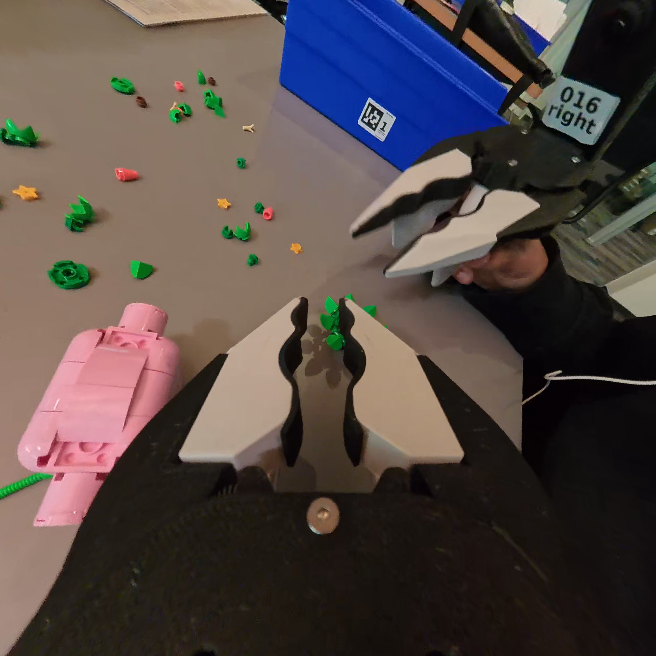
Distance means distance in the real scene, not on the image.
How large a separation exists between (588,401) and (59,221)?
0.399m

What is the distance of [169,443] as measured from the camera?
66mm

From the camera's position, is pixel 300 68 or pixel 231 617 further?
pixel 300 68

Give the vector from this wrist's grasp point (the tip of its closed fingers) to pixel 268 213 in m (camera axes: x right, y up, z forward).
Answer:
(-0.049, 0.079, 0.073)

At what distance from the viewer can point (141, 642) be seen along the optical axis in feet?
0.122

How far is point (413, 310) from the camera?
0.250 m

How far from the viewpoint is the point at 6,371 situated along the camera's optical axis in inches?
4.72

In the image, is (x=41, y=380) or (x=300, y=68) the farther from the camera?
(x=300, y=68)

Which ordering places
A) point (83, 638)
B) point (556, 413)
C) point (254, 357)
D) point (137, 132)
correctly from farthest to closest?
point (556, 413) → point (137, 132) → point (254, 357) → point (83, 638)

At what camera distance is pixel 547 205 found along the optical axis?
0.164 m

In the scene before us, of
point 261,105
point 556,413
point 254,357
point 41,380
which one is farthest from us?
point 261,105

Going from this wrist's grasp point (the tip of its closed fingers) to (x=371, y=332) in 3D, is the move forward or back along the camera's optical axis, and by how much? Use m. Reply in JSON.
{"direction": "back", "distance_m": 0.047}

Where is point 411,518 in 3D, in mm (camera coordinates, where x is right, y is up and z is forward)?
(15, -34, 50)

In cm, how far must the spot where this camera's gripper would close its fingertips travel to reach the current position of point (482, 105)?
30.4

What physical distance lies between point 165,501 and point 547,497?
0.772 feet

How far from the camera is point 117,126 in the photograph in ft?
0.698

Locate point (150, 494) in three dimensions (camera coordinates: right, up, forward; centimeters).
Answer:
(-3.7, -3.4, 5.7)

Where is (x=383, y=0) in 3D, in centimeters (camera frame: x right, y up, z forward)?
(7.9, 47.0, 39.5)

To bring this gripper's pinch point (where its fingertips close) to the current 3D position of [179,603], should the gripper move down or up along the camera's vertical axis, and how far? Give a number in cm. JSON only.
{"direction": "down", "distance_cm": 5.5}

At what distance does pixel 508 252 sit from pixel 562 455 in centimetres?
15.8

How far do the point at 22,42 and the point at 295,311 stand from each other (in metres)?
0.323

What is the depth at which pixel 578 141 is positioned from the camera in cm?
18.0

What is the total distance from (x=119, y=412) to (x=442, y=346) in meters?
0.228

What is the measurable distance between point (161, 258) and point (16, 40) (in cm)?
22.7

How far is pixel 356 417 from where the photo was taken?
7.3cm

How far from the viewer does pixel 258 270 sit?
20.1 cm

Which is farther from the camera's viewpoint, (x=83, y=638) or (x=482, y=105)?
(x=482, y=105)
